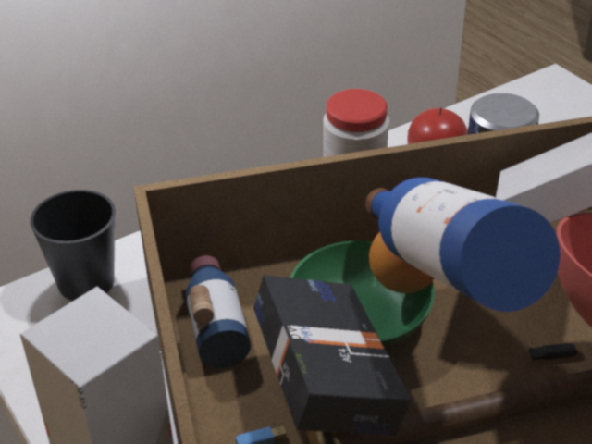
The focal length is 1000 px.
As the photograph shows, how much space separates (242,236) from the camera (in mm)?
1028

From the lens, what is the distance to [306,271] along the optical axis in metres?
1.005

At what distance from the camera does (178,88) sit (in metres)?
1.282

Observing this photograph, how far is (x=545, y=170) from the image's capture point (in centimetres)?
90.9

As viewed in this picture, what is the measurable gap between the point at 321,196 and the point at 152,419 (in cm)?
33.9

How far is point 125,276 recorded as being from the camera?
3.437 feet

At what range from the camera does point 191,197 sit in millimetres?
981

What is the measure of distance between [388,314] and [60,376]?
0.384m

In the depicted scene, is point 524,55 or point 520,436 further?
point 524,55

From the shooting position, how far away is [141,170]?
4.340ft

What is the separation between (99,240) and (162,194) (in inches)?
2.96

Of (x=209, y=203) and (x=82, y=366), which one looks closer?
(x=82, y=366)

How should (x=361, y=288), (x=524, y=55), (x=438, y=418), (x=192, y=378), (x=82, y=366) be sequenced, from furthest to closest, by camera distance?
(x=524, y=55)
(x=361, y=288)
(x=192, y=378)
(x=438, y=418)
(x=82, y=366)

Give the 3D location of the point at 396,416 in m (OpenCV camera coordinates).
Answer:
(0.080, 0.155, 0.799)

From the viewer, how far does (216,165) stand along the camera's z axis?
4.568 feet

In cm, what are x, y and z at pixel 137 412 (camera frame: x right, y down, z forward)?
(-11.8, 14.1, 74.6)

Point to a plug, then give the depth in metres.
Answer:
(553,351), 0.941 metres

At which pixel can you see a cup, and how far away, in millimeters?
(79, 256), 968 millimeters

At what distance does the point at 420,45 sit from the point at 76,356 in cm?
92.7
